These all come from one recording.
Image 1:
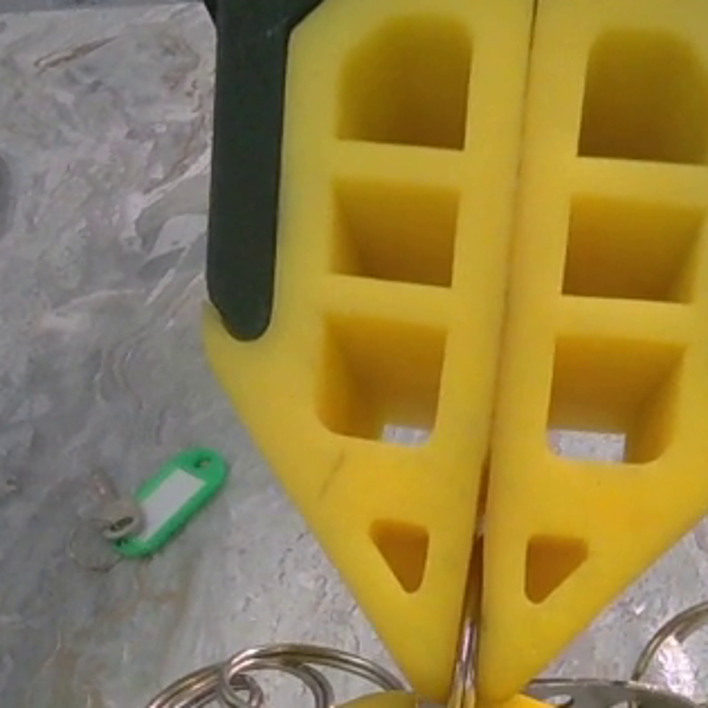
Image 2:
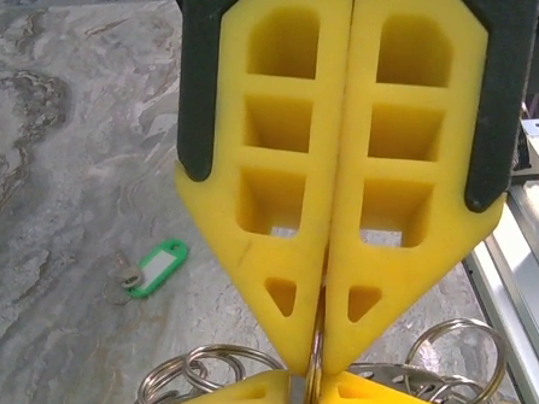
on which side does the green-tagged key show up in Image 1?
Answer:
Left
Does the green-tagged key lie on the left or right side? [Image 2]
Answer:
Left
